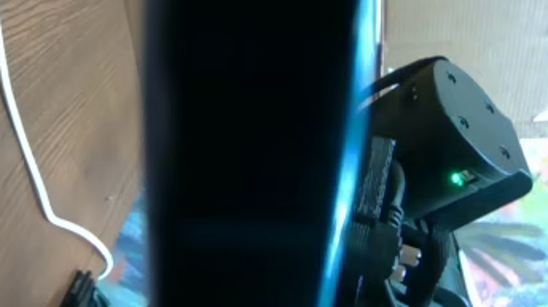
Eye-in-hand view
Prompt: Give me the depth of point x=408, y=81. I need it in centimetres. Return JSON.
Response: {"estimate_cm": 24.1}

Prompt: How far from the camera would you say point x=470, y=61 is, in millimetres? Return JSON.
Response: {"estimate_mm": 957}

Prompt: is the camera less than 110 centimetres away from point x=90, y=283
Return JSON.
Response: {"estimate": true}

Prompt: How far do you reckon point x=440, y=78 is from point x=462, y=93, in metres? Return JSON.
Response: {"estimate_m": 0.016}

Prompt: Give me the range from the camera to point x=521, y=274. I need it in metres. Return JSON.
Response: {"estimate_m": 1.235}

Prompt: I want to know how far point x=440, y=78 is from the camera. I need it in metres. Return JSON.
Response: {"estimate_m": 0.235}

